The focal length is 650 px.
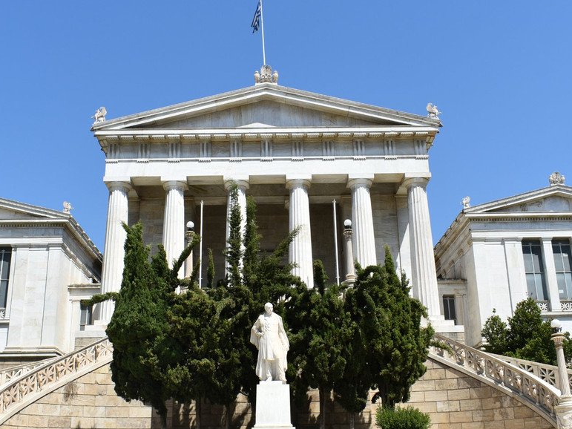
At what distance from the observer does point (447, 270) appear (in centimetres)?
4506

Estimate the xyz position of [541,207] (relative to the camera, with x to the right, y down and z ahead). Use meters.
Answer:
(15.49, -0.41, 39.85)

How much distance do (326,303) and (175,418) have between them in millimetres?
7677

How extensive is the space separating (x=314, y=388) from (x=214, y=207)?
67.2 ft

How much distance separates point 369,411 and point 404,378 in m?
3.46

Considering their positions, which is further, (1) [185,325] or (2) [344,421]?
(2) [344,421]

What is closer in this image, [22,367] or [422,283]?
[22,367]

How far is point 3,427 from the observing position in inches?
783

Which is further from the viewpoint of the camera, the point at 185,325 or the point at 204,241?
the point at 204,241

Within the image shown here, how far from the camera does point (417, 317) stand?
21702 mm

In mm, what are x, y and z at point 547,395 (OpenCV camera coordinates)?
(8182, 5663, 20271)

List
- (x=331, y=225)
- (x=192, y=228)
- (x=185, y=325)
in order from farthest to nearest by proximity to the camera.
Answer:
(x=331, y=225) > (x=192, y=228) > (x=185, y=325)

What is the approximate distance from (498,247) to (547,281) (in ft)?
11.4

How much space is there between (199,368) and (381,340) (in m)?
5.73

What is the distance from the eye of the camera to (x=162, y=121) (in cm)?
3653

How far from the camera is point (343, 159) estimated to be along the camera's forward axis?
120 feet

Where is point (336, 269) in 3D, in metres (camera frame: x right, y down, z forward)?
(2.88, 3.12, 36.98)

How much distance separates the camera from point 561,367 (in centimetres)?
1962

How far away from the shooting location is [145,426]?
2340 centimetres

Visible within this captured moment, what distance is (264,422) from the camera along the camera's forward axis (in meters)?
17.6

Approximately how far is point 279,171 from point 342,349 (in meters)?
17.3

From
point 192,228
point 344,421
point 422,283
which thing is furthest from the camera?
point 422,283

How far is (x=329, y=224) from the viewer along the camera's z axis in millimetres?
40952
